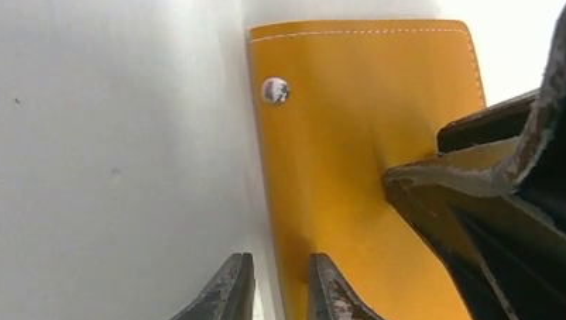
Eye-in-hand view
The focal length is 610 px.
Work out whether the surface at column 319, row 31 or the surface at column 528, row 171 is the more distant one.
surface at column 319, row 31
Between the surface at column 51, row 316 and the surface at column 417, row 102, how much farther out is the latter, in mm? Leave out the unit.
52
Please report the distance between the lens and the surface at column 50, row 269. Report lengths in mm. Leave out the unit.
125
